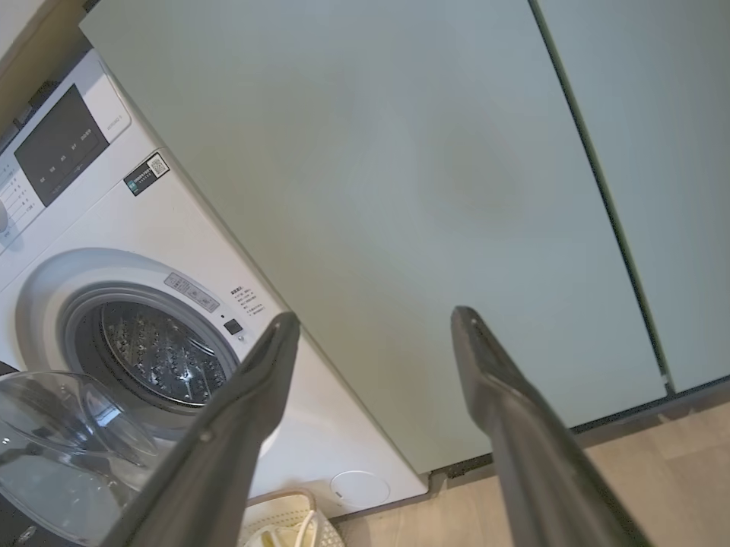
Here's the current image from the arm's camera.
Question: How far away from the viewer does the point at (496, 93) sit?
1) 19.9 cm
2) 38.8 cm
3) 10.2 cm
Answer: 2

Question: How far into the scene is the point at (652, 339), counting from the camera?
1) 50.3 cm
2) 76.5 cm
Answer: 1

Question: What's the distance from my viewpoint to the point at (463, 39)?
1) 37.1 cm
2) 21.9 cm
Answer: 1

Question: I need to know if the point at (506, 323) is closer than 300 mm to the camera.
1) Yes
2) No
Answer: 2

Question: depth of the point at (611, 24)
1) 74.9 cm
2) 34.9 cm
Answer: 2

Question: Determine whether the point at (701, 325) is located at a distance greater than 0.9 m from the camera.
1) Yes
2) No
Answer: 2

